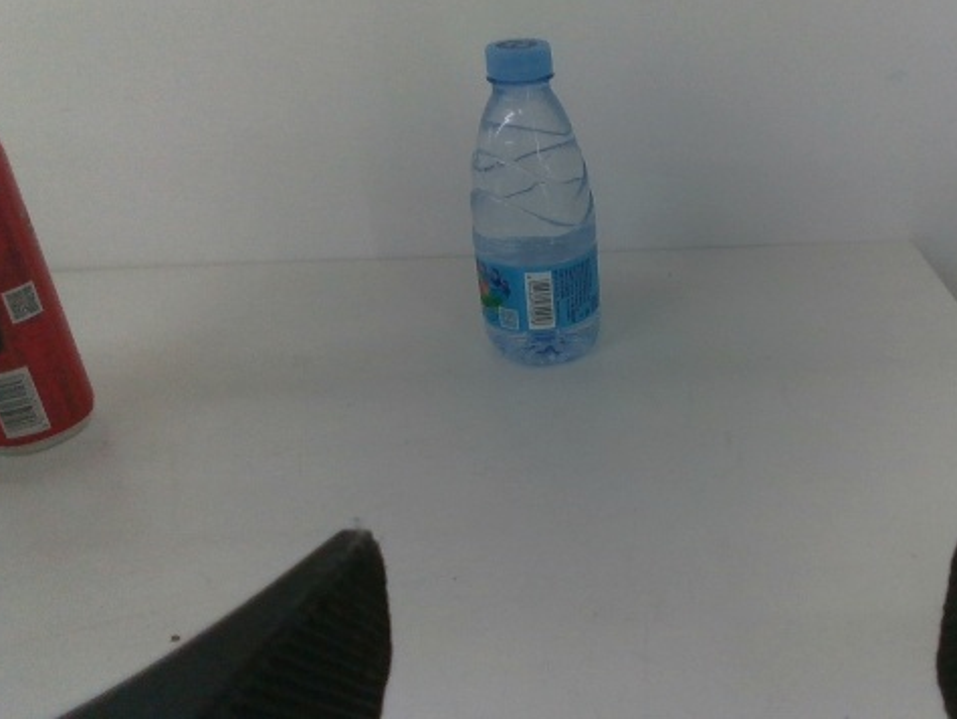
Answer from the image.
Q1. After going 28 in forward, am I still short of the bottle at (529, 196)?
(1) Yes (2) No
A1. (2)

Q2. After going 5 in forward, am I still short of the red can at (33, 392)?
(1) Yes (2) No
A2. (1)

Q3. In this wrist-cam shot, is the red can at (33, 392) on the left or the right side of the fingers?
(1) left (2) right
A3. (1)

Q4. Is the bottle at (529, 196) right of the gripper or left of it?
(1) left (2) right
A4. (1)

